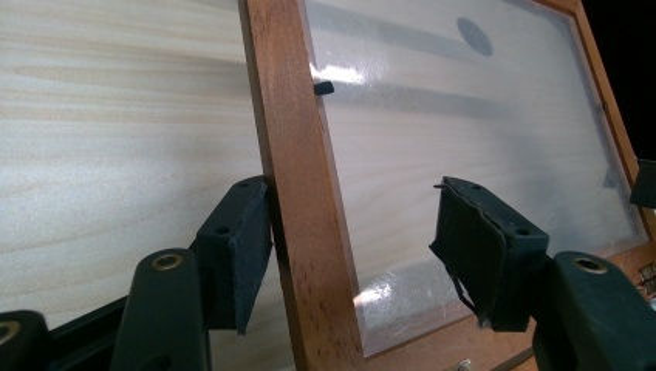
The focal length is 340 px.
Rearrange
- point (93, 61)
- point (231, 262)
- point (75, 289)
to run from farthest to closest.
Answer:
1. point (93, 61)
2. point (75, 289)
3. point (231, 262)

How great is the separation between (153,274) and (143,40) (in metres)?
0.138

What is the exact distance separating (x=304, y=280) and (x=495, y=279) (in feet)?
0.146

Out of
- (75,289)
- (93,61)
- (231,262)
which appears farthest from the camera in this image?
(93,61)

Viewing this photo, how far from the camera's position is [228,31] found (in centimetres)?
18.5

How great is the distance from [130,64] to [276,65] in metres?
0.093

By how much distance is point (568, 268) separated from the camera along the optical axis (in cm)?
6.4

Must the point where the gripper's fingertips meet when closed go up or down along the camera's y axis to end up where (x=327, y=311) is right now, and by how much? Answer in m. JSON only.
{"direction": "down", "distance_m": 0.025}

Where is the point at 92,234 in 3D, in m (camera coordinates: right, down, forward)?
(-0.083, 0.017, 0.116)

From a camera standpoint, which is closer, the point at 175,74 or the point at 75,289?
the point at 75,289

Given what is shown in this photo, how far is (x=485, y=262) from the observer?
0.249 ft

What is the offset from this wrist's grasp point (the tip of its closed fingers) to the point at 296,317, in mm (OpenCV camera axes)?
(-18, 26, -30)

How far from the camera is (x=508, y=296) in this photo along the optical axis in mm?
72

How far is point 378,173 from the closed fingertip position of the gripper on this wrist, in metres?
0.083

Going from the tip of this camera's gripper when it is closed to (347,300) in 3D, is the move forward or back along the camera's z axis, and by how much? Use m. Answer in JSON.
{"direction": "back", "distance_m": 0.024}

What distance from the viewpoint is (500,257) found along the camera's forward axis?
7.1 cm

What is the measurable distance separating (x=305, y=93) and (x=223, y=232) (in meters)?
0.046

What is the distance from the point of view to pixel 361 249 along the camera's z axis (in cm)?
16.4

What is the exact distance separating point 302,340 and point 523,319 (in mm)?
50

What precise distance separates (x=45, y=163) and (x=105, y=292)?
0.052 m

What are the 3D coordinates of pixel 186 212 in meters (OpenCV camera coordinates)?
(-0.057, 0.011, 0.135)

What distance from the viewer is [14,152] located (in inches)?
4.55

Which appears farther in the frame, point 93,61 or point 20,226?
point 93,61

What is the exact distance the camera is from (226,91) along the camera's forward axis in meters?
0.168

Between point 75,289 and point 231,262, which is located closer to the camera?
point 231,262

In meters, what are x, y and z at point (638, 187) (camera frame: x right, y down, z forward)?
(0.173, 0.001, 0.186)

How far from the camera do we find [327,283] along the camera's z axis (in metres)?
0.088
